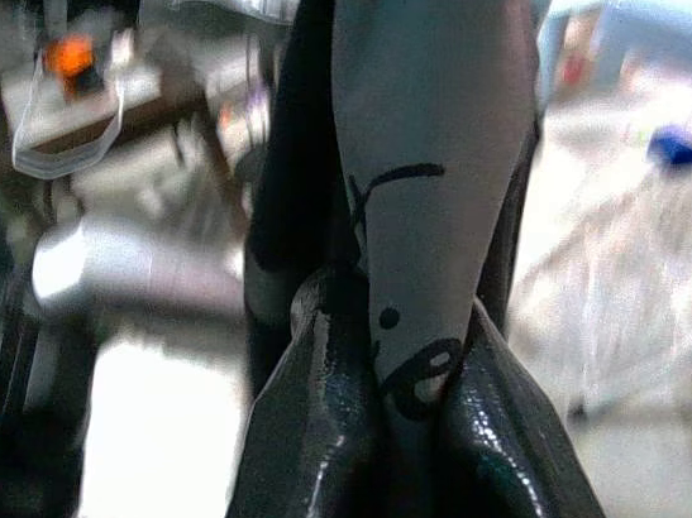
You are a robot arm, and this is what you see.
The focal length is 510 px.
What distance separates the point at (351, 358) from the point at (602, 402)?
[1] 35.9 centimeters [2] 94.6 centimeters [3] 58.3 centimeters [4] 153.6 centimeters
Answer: [2] 94.6 centimeters
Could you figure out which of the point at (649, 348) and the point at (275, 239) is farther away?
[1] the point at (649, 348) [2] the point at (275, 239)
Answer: [1] the point at (649, 348)
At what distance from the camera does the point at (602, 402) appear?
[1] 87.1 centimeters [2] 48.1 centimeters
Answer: [1] 87.1 centimeters
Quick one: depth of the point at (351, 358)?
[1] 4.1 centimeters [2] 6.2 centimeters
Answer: [2] 6.2 centimeters
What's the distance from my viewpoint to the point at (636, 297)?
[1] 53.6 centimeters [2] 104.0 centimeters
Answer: [2] 104.0 centimeters
